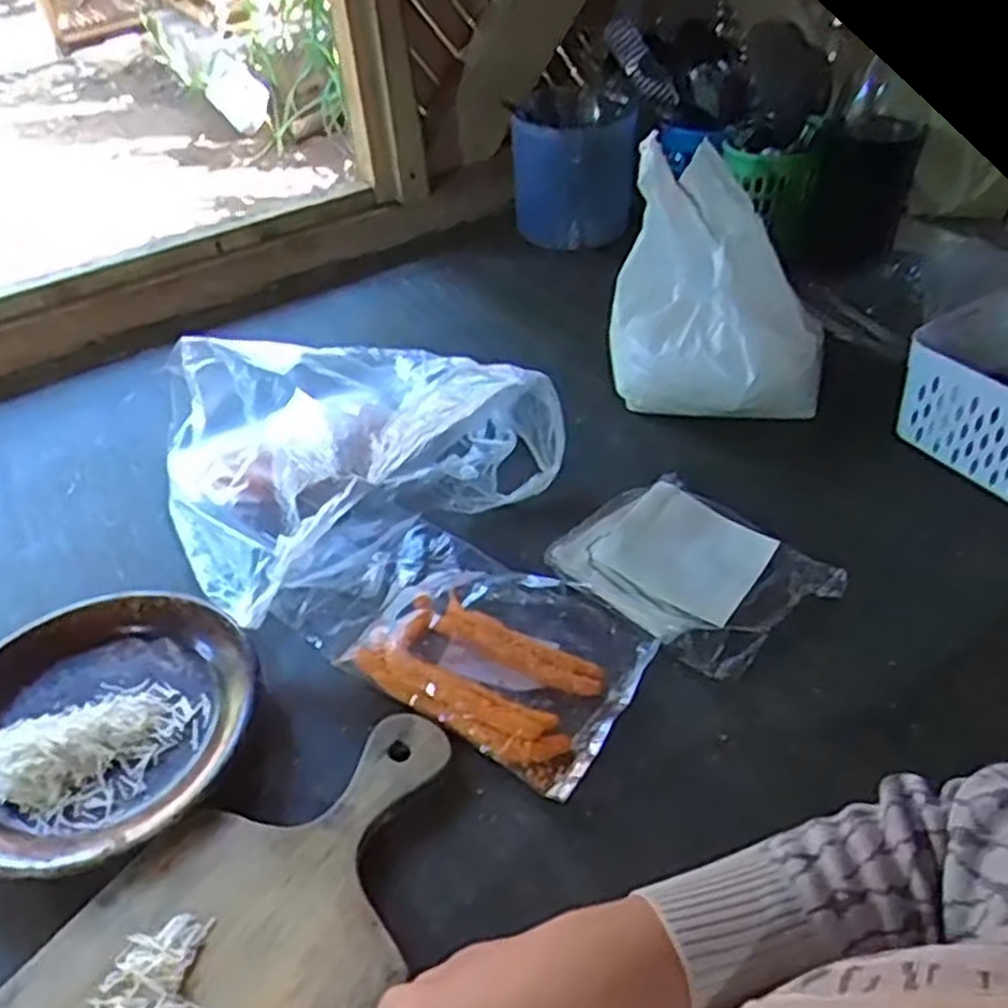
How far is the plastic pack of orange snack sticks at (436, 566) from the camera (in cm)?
56.1
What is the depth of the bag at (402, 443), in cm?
66.0
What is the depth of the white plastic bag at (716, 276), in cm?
70.5
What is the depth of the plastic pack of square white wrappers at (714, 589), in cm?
59.5
